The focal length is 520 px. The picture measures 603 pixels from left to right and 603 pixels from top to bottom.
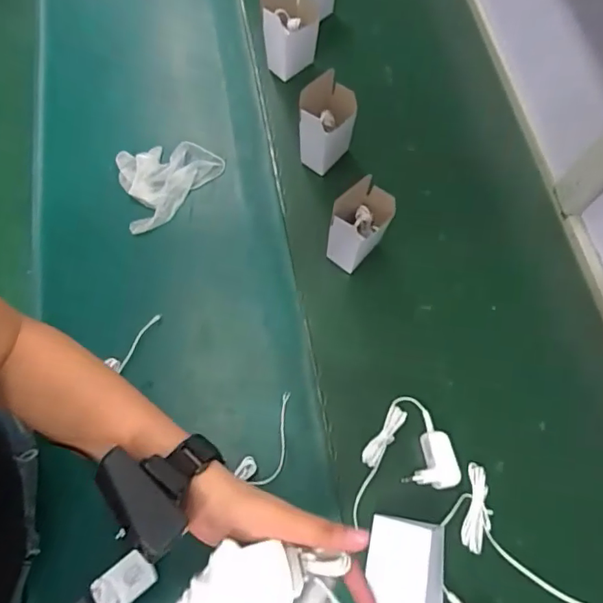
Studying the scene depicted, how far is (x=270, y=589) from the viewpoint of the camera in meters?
0.332

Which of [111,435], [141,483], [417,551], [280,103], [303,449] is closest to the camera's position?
[141,483]

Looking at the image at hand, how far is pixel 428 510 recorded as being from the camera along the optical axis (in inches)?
22.91

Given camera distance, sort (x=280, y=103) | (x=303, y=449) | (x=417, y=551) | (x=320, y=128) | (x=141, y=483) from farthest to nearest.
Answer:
1. (x=280, y=103)
2. (x=320, y=128)
3. (x=303, y=449)
4. (x=417, y=551)
5. (x=141, y=483)

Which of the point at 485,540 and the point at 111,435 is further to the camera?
the point at 485,540

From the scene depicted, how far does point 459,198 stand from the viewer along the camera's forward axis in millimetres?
734

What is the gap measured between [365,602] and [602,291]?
1.803 feet

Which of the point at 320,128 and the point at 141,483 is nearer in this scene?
the point at 141,483

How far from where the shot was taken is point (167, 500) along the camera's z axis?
1.102 ft

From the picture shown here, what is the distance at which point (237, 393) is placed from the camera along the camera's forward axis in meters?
0.646

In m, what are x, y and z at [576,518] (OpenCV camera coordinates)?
(0.310, 0.244, 0.594)

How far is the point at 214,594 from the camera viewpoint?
12.96 inches

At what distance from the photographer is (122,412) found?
0.379 m

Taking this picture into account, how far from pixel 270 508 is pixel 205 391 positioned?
0.314m

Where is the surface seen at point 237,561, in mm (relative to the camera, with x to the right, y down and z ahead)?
(-41, 166, 333)

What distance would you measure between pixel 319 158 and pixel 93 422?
1.676 feet

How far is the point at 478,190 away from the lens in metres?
0.728

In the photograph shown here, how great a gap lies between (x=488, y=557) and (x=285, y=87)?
716 millimetres

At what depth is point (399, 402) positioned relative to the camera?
0.634m

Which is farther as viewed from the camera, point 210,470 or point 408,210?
point 408,210

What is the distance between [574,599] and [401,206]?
20.11 inches

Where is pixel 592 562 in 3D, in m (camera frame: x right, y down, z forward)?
(0.316, 0.283, 0.573)

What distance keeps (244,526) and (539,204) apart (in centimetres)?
58.2
